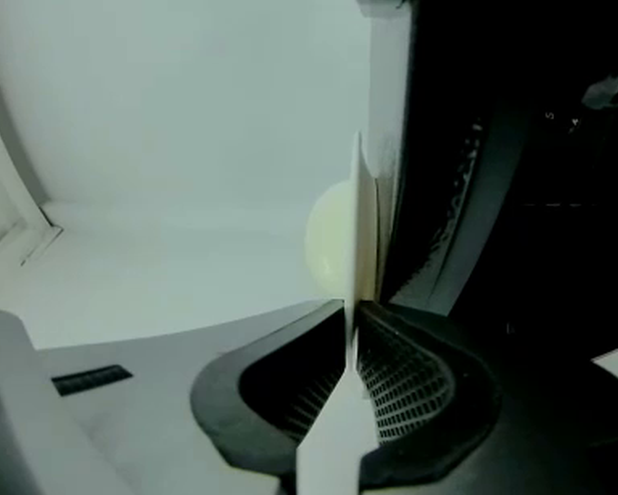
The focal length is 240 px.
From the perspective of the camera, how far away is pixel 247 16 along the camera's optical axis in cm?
33.4

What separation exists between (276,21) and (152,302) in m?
0.851

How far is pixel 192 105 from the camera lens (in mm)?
510

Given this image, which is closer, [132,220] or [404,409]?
[404,409]

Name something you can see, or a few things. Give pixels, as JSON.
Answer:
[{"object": "plate", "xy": [362, 206]}]

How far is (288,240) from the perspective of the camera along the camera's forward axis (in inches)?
31.92

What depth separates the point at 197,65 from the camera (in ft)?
1.410

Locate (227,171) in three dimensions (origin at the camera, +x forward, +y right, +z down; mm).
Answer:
(638, -228, -200)

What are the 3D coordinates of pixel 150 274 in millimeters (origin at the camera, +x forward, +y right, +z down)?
(826, -558, 113)

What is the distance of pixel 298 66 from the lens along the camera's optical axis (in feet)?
1.291

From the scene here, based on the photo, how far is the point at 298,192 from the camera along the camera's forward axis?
2.104 feet

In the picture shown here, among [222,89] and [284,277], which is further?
[284,277]

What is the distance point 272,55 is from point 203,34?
0.550 feet

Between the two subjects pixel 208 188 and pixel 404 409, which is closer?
pixel 404 409

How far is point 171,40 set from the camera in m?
0.393

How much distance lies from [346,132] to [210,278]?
0.610 metres

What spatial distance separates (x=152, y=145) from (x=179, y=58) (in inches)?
11.50

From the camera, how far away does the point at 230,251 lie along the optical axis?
2.735 ft
